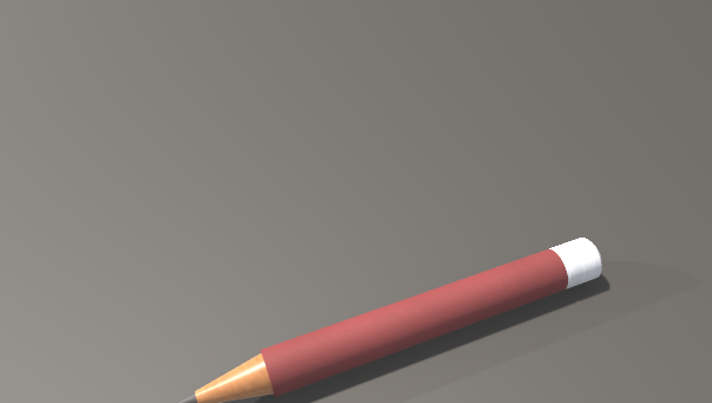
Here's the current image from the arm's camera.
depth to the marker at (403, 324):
6.7 in.
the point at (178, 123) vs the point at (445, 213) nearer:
The point at (445, 213).
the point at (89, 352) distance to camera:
7.3 in.
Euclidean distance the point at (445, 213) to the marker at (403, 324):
2.2 in.
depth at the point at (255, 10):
13.5 in.
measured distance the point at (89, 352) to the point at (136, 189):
2.7 in.
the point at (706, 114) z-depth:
9.8 in.
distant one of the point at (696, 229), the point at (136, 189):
The point at (136, 189).
